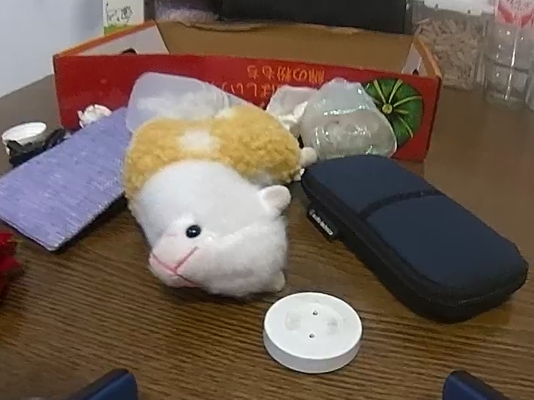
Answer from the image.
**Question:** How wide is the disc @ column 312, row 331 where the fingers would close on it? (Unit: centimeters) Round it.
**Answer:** 4 cm

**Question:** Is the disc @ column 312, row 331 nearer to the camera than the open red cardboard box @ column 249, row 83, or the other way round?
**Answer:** The disc

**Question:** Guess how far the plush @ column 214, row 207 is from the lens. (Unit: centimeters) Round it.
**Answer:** 21 cm

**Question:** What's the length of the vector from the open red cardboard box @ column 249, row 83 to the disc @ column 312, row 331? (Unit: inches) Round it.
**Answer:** 8 in

